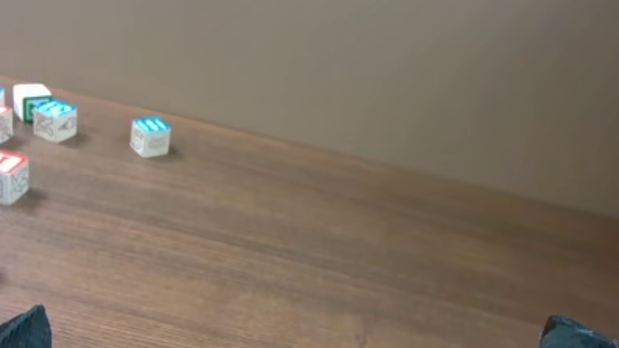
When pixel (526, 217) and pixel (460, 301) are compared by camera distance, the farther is pixel (526, 217).
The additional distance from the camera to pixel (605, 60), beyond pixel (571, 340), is 504 millimetres.
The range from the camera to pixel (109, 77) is 615 millimetres.
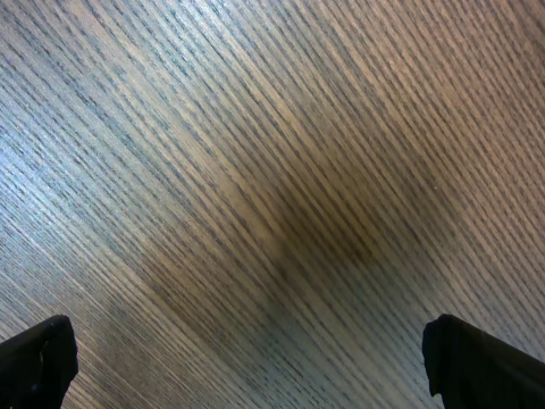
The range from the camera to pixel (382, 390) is 130 millimetres.
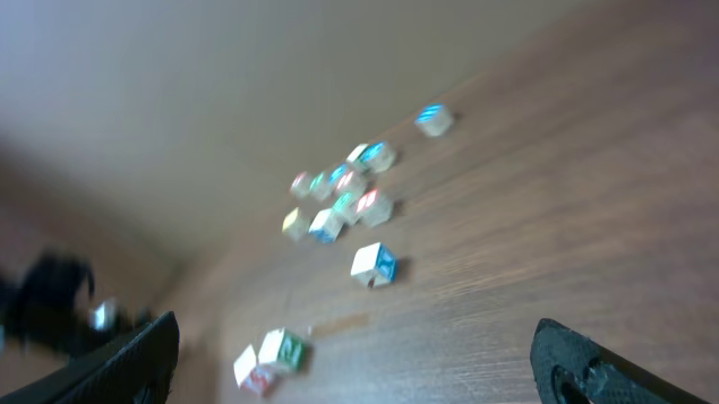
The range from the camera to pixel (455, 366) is 252 millimetres.
